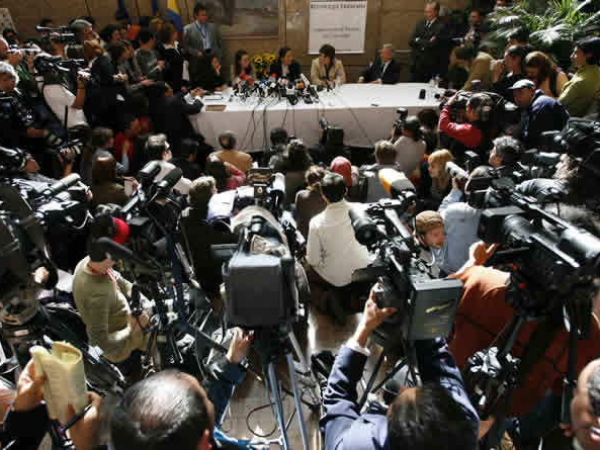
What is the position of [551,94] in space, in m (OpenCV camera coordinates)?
(2.83, -1.47, 4.09)

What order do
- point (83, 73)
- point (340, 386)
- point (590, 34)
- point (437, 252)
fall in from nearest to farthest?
point (340, 386) → point (437, 252) → point (83, 73) → point (590, 34)

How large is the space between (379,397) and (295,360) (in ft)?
1.95

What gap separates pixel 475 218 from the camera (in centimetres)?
244

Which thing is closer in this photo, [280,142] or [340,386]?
[340,386]

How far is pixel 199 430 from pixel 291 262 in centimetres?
56

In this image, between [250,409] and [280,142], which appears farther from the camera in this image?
[280,142]

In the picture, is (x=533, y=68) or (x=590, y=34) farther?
(x=590, y=34)

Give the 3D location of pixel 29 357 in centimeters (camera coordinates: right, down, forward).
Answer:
(-105, 51, 137)

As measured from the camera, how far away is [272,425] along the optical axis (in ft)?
7.33

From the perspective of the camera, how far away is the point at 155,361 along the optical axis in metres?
2.38

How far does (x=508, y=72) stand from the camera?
4705 millimetres

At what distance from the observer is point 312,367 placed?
2.39 m

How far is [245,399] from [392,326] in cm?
144

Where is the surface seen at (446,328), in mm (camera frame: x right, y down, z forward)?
(483, 340, 1192)

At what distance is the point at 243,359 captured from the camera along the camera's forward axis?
137 cm

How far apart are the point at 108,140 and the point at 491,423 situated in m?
3.54

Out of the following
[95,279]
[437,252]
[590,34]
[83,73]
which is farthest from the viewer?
[590,34]

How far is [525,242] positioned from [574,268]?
0.18 meters

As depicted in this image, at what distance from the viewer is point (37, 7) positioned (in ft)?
23.8

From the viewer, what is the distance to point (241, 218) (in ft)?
4.94

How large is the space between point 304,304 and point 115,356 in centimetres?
125

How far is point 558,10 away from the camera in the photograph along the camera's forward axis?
5.34 metres
